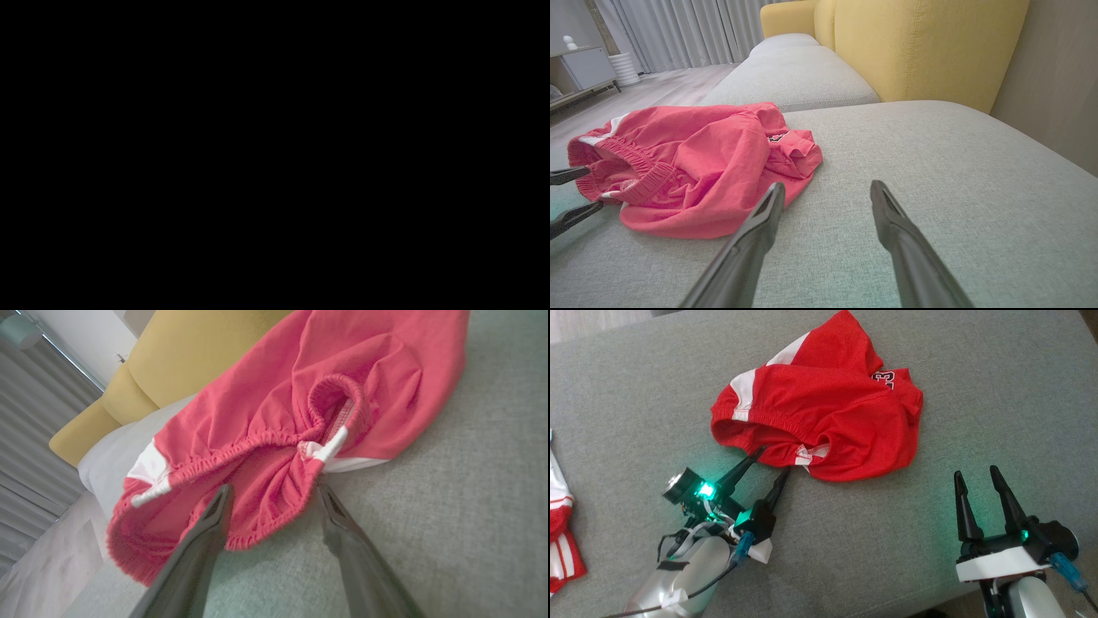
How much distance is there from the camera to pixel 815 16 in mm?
2153

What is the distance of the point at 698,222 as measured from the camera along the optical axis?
0.162 meters

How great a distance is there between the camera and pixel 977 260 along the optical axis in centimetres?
16.6

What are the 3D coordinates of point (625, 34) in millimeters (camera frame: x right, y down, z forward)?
(-2789, -1912, 2794)

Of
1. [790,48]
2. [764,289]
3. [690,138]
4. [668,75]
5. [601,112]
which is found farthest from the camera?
[668,75]

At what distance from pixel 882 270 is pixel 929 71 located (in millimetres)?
534

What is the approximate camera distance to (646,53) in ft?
9.755

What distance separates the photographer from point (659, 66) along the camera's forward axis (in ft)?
10.097

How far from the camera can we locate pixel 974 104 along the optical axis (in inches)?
23.12

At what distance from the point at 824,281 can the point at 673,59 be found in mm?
4055

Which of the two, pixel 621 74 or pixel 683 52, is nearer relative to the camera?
pixel 621 74

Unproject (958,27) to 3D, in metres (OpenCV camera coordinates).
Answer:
(0.305, -0.327, 0.467)

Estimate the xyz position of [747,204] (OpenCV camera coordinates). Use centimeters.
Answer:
(-6.0, 2.6, 16.4)

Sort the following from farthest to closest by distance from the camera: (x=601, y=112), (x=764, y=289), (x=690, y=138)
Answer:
(x=601, y=112)
(x=690, y=138)
(x=764, y=289)

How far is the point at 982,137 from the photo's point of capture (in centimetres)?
30.7

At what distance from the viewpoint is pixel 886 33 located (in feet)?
1.936

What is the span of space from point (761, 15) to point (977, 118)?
276.2cm

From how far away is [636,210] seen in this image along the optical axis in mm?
189

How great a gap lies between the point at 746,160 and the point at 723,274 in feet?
0.389

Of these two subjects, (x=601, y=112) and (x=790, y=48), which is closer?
(x=790, y=48)

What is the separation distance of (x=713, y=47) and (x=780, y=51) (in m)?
2.601

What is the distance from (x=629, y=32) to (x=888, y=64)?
4.002 meters
